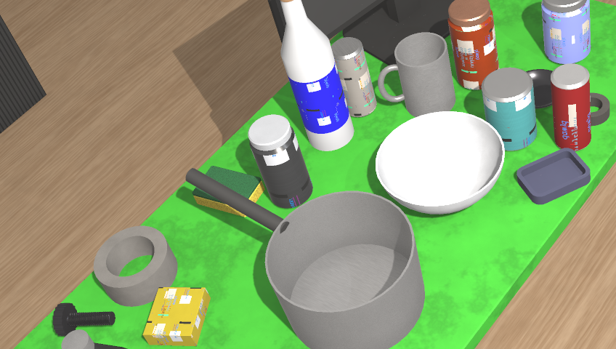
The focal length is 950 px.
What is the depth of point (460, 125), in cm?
144.9
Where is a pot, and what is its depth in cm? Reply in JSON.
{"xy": [338, 266], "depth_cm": 137.1}
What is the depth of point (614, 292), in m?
2.259
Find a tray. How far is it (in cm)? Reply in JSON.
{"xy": [553, 176], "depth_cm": 139.2}
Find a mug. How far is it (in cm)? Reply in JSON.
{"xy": [424, 80], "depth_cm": 147.5}
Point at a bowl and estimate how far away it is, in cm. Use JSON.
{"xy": [440, 161], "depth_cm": 146.0}
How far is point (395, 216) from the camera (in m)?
1.293
